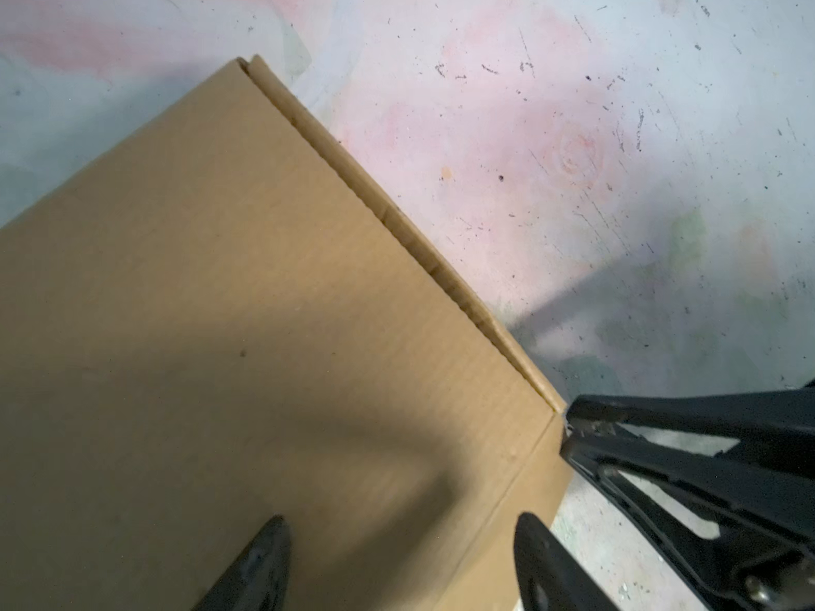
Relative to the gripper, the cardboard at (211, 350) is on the left.
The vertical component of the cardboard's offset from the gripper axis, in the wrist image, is 4cm up.
